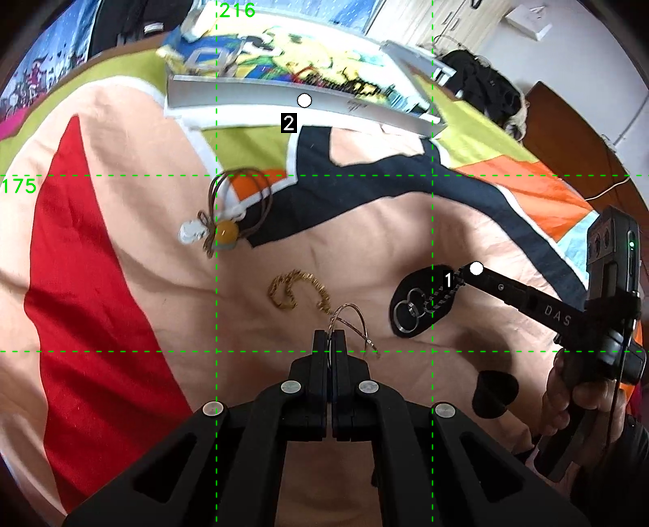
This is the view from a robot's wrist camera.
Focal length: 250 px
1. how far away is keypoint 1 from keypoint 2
about 21.6 cm
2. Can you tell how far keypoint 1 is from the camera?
about 18.1 cm
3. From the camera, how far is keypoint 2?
about 19.3 cm
